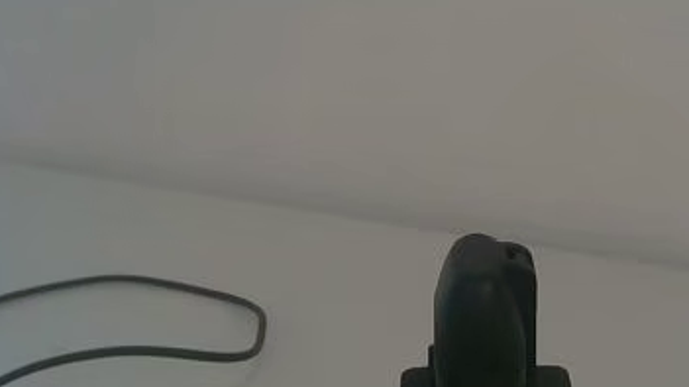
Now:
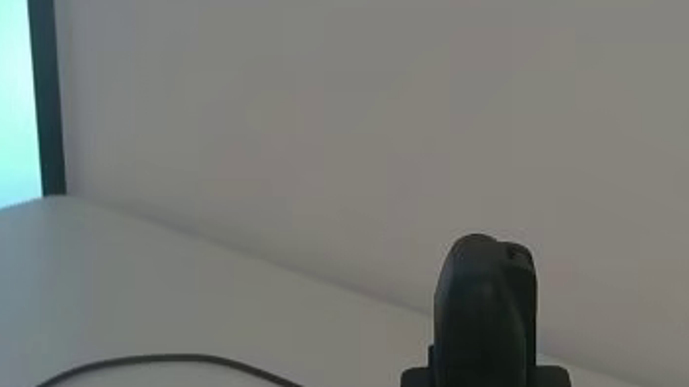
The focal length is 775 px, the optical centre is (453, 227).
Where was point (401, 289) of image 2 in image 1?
[311, 195]
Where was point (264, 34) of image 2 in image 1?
out of view
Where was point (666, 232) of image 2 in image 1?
[560, 91]
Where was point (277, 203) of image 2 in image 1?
[172, 127]
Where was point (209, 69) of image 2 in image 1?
out of view
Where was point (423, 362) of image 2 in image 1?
on the gripper
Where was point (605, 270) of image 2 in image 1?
[507, 140]
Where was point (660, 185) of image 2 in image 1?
[547, 44]
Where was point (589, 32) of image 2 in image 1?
out of view
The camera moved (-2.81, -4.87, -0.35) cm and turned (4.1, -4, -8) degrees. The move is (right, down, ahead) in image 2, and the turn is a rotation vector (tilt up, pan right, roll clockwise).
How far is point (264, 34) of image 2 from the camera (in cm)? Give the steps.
Same point in image 1: out of view, so can't triangulate
Depth: about 66.5 cm
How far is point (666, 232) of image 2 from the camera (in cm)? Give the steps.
Same point in image 1: (560, 91)
Lens distortion: small
Without the rotation = (560, 91) rotated by (-4.1, 4, 8) degrees = (629, 166)
Disparity in y = 166 - 232 = -66 px
Pixels from centre = 166 - 227 = -61 px
Depth = (focal length * move down - pixels from centre * move ahead) / disparity = (775 * (-4.87) - (-61) * (-0.35)) / (-66) = (-3774.25 - 21.35) / (-66) = -3795.6 / (-66) = 57.5 cm
